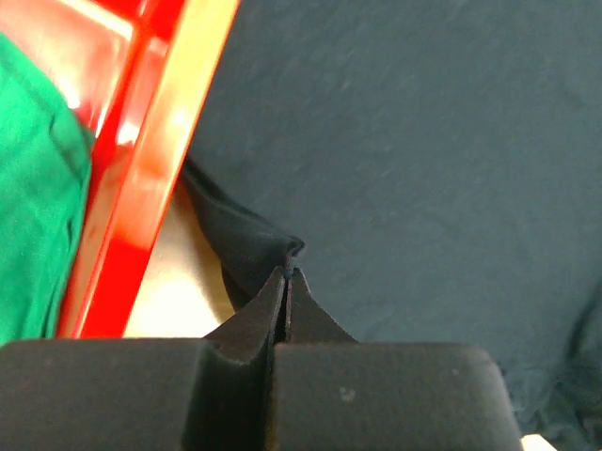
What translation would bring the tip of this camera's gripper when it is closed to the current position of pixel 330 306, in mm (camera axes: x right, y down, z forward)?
(25, 35, 111)

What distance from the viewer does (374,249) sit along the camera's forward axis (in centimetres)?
26.8

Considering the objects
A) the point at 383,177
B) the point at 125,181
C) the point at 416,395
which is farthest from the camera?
the point at 383,177

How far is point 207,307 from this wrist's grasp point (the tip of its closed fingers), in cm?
7.7

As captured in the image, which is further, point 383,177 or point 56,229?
point 383,177

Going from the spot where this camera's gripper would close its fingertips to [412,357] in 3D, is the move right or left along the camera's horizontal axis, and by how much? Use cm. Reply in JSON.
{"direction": "right", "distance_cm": 1.6}

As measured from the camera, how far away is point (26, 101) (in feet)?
0.45

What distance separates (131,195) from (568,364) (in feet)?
1.83

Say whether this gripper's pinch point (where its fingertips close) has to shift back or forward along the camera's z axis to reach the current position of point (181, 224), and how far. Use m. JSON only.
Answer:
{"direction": "forward", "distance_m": 0.040}

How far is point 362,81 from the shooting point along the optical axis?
0.23m

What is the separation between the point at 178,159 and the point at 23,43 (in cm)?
9.3

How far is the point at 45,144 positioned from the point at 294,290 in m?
0.11

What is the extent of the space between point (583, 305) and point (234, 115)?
489 mm

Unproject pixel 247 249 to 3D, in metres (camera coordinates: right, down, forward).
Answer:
(-0.026, 0.009, 0.173)

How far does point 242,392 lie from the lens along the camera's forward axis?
1.95 inches

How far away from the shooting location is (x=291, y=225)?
0.745ft

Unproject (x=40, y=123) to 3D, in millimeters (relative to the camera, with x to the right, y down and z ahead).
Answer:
(-101, -41, 140)

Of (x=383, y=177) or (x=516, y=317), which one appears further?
(x=516, y=317)

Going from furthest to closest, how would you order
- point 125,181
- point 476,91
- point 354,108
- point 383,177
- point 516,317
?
point 516,317
point 476,91
point 383,177
point 354,108
point 125,181

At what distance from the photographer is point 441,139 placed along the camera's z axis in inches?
10.80

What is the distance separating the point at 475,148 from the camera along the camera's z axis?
297mm

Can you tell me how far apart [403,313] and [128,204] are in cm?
24.6

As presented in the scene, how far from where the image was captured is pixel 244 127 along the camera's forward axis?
196mm

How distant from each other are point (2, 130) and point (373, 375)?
0.550ft

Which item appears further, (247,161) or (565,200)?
(565,200)

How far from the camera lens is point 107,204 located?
0.15 metres

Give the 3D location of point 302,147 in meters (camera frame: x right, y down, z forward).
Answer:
(-0.001, -0.049, 0.217)
